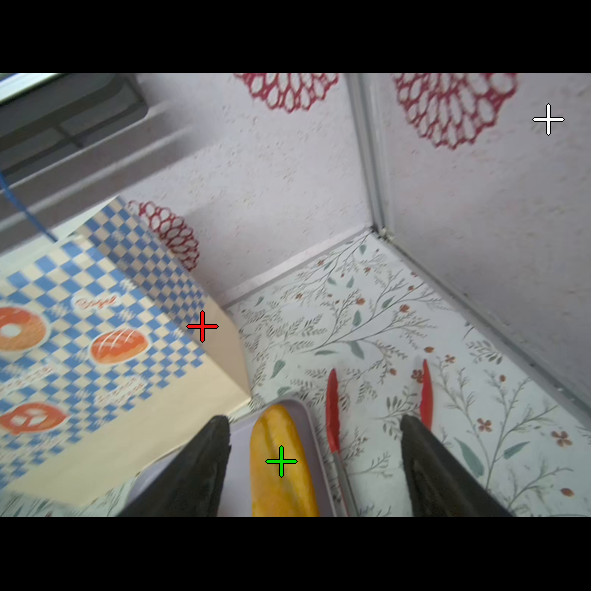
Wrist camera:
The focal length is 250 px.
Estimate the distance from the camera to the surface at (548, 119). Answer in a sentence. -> I'd say 19.0 centimetres.
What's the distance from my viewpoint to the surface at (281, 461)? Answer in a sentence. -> The depth is 26.6 centimetres.
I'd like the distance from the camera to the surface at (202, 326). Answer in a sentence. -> The surface at (202, 326) sits about 37.1 centimetres away.
